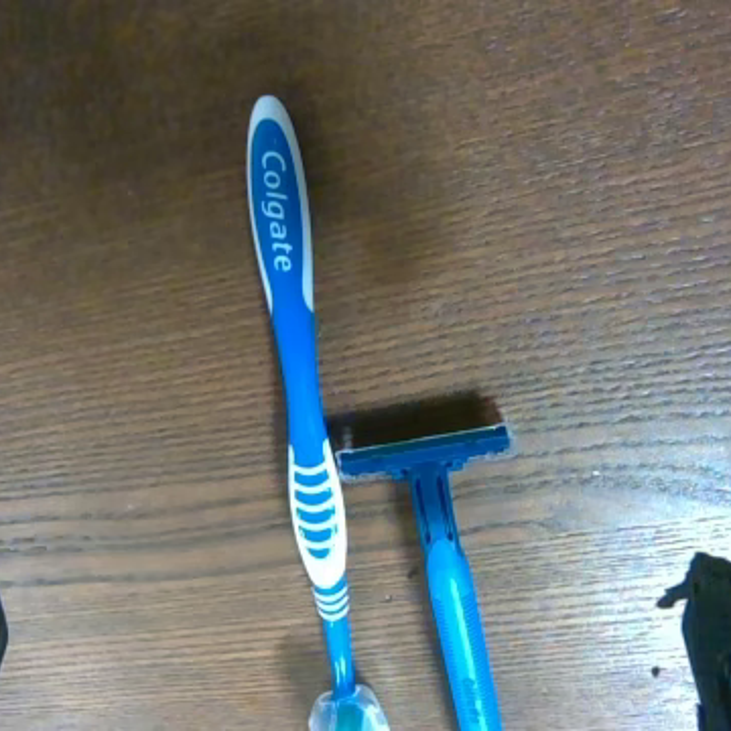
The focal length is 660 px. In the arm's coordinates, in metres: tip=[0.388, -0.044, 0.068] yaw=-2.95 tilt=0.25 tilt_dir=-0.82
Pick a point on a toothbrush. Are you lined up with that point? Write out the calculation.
Toothbrush: pixel (319, 530)
Where the gripper would land: (355, 449)
Gap right in the image ≈ -0.008 m
Gap up in the image ≈ -0.021 m
Image right, in the arm's axes = (cos(yaw), sin(yaw)) = (cos(-2.95), sin(-2.95)) = (-0.982, -0.190)
Image up, in the arm's axes = (-sin(yaw), cos(yaw)) = (0.190, -0.982)
Move = gap right · image right + gap up · image up = -0.008 · (-0.982, -0.190) + (-0.021) · (0.190, -0.982) = (0.004, 0.022) m
Goal = tip + move = (0.388, -0.044) + (0.004, 0.022) = (0.392, -0.022) m
Distance to move = √(0.004² + 0.022²) = 0.022 m
Lined up (within 0.02 m)? 0.022 ≥ 0.02, so no
